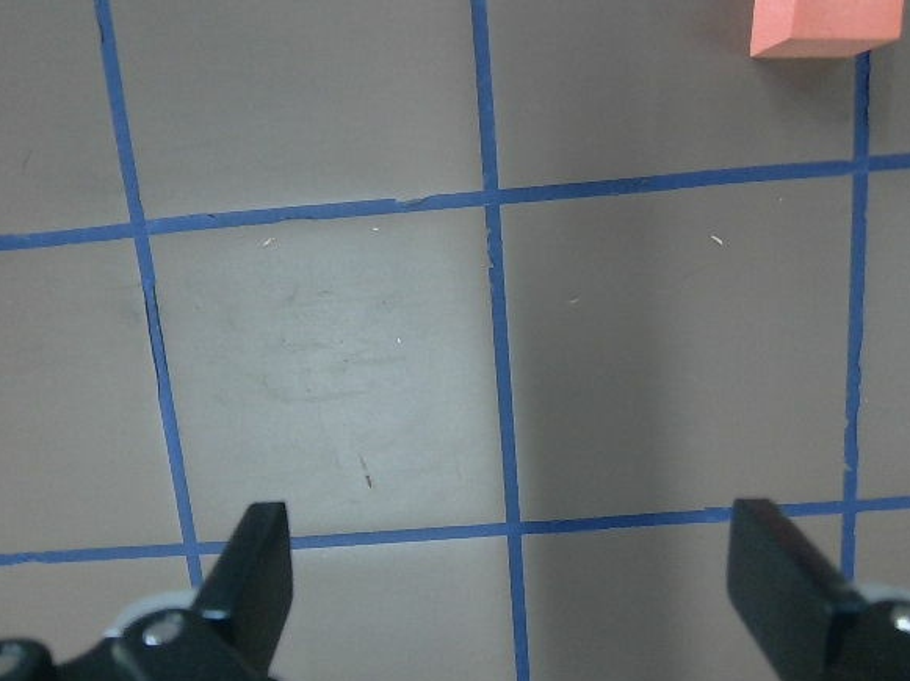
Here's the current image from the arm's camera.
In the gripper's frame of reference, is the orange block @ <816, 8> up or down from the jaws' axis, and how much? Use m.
Up 0.165 meters
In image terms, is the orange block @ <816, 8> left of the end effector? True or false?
False
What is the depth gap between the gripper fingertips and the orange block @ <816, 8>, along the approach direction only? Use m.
Around 0.287 meters
